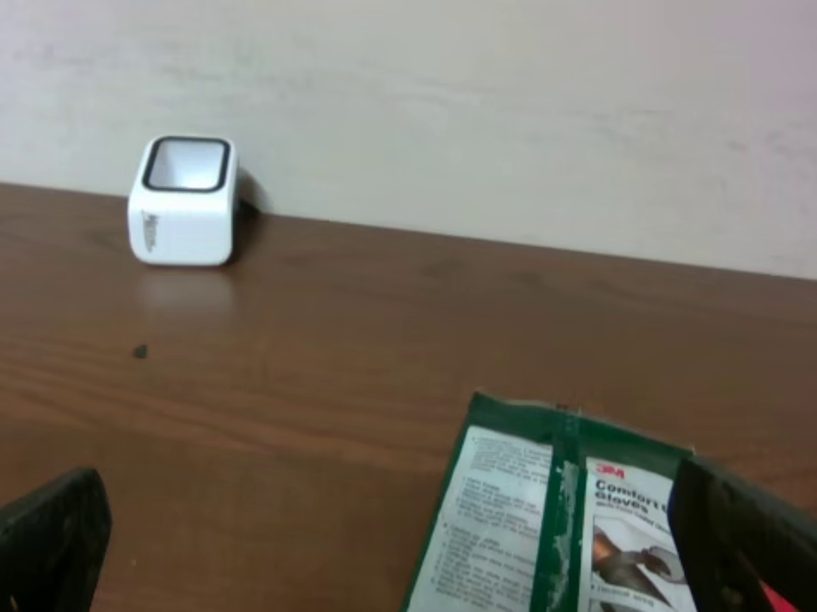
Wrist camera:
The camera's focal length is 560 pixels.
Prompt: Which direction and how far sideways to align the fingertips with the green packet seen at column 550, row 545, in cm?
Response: right 8.1

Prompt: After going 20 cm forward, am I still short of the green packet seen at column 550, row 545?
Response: No.

